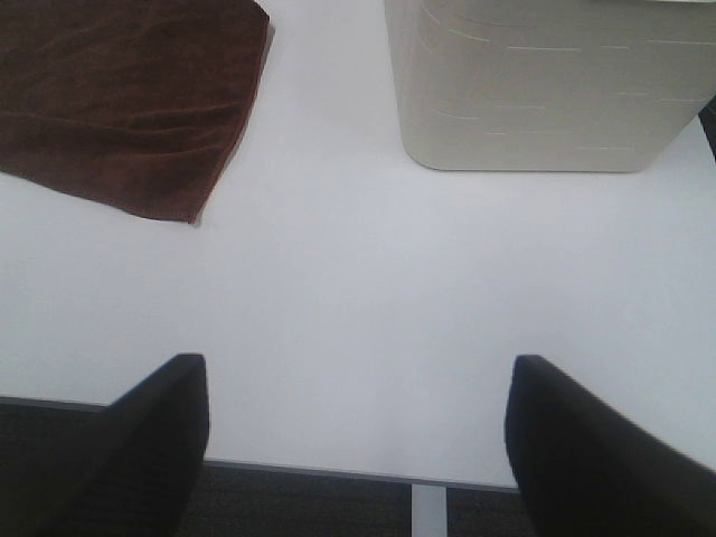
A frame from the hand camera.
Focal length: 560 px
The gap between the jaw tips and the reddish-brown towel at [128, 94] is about 17 inches.
